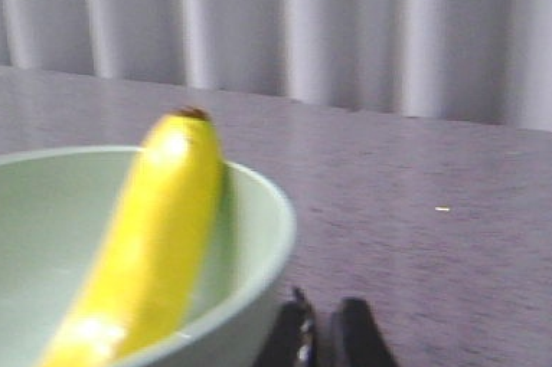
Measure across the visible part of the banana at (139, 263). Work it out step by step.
Physical size ~ 4.1 cm
Edges: (102, 245), (191, 289)
Size in the image = sqrt((191 - 102)**2 + (289 - 245)**2) = 99 px
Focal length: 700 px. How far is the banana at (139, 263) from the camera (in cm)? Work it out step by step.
Distance from the camera = focal length * physical size / size in the image = 700 * 4.1 / 99 = 29.0 cm
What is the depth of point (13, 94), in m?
0.808
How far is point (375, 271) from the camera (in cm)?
42.4
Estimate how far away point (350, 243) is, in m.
0.457
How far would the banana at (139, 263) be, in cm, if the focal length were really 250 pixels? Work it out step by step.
Distance from the camera = focal length * physical size / size in the image = 250 * 4.1 / 99 = 10.4 cm
